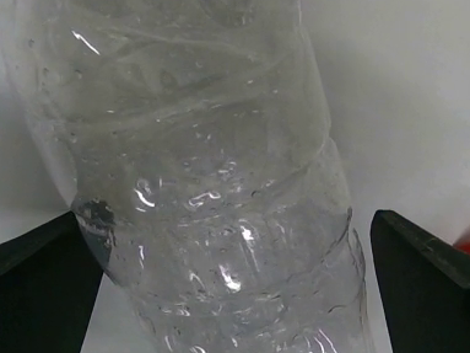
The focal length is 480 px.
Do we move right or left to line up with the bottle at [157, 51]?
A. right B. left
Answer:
B
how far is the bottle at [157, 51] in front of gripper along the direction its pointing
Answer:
1.1 cm
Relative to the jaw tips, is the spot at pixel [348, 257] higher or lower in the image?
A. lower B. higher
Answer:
A
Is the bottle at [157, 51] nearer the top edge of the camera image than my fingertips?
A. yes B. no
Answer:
A
